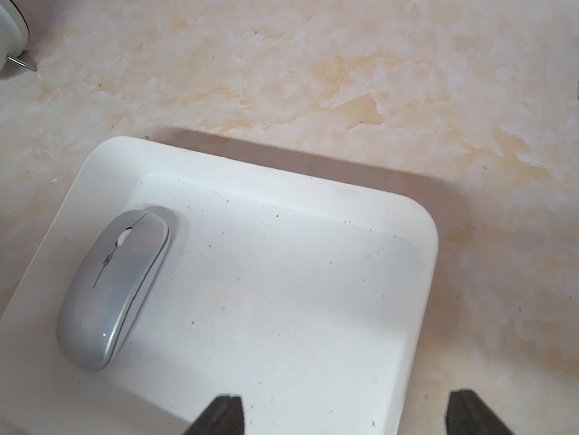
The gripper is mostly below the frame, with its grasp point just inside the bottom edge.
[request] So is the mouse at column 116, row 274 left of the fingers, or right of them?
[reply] left
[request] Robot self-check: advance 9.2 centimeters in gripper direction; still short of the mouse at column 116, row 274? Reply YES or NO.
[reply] YES
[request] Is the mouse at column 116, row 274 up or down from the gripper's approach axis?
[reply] down
